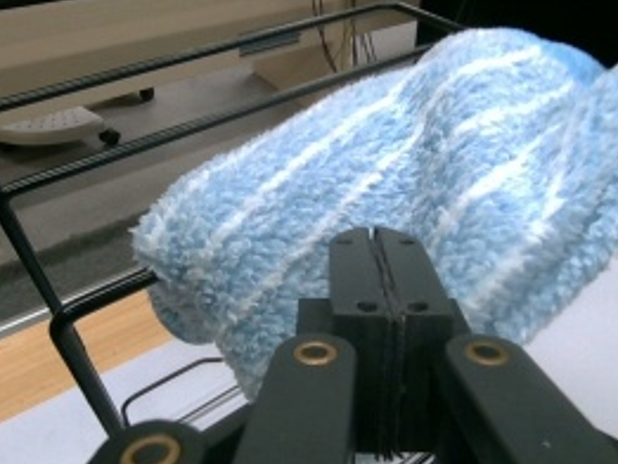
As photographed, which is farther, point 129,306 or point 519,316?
point 129,306

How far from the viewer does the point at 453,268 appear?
3.93 inches

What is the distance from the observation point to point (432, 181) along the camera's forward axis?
0.353 feet

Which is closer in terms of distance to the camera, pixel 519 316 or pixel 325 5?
pixel 519 316

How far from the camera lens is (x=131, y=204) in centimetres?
151.9

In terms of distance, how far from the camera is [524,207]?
9.8 centimetres

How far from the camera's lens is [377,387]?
79mm

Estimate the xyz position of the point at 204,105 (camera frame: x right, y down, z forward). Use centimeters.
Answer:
(-39.6, -48.3, 197.7)

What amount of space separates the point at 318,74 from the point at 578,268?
176.7cm

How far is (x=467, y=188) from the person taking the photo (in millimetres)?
102

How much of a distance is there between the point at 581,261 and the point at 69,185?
168.9 centimetres

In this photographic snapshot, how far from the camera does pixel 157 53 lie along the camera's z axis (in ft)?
4.459

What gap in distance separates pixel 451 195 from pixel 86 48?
1351mm

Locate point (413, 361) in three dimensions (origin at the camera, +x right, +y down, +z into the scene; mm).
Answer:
(16, 20, 78)

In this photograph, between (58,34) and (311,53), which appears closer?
(58,34)

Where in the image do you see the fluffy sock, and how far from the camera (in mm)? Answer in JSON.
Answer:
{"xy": [432, 207], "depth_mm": 105}

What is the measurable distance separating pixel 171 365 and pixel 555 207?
0.361 meters

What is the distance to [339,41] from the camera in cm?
165.2
